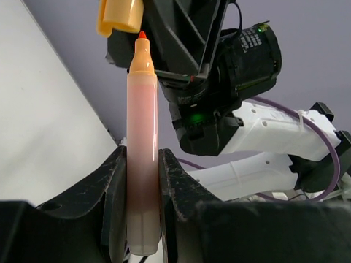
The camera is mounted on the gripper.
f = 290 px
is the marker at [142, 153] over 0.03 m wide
no
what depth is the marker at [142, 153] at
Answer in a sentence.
The depth of the marker at [142, 153] is 12.4 cm.
